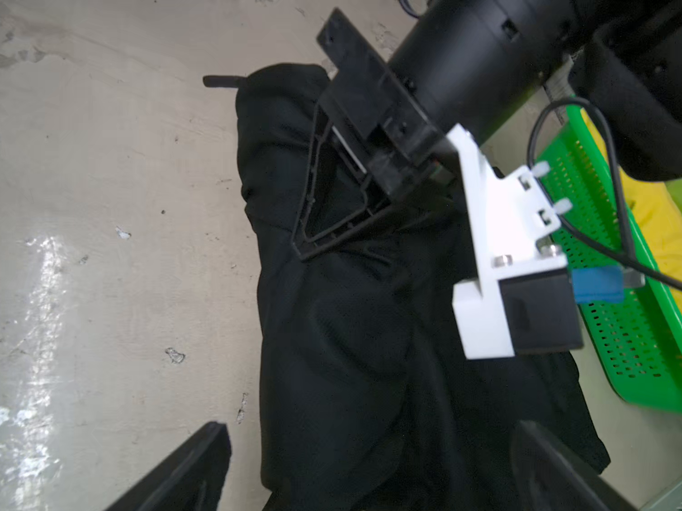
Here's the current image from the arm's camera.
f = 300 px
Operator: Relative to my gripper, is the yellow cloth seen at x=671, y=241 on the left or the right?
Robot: Right.
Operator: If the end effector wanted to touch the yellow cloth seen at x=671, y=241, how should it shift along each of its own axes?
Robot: Right: 29.1 cm / down: 2.3 cm / forward: 21.8 cm.
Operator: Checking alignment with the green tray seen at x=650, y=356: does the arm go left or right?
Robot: Right.
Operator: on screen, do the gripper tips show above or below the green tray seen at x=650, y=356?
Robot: Below.
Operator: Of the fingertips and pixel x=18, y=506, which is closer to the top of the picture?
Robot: The fingertips.
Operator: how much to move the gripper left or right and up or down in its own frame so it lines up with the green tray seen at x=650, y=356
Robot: Right: 27.5 cm / down: 12.0 cm.
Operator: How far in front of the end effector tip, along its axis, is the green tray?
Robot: Roughly 17.5 cm.
